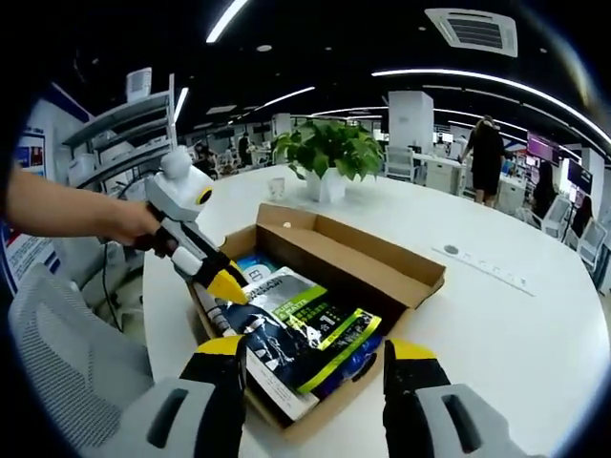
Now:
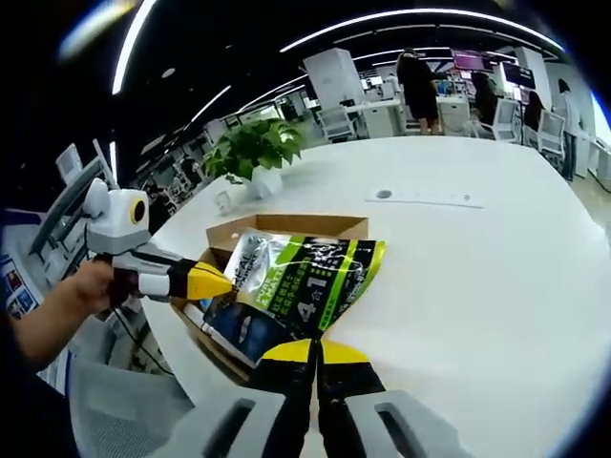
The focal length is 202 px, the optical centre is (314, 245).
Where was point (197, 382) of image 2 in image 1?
[172, 370]
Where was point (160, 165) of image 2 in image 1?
[219, 132]
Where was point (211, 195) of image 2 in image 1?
[265, 177]
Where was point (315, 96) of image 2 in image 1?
[387, 131]
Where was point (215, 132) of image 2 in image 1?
[282, 125]
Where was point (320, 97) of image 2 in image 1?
[391, 133]
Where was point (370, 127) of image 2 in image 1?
[429, 180]
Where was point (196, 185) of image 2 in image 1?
[245, 165]
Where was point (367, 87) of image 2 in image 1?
[436, 140]
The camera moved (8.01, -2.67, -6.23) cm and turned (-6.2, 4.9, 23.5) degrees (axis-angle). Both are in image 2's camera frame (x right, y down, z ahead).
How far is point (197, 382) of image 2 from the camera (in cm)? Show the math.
In image 1: (172, 370)
Lens distortion: too large to triangulate
Depth by eye: about 25.6 cm
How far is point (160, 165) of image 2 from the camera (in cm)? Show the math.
In image 1: (219, 132)
Lens distortion: too large to triangulate
Depth by eye: about 466.4 cm
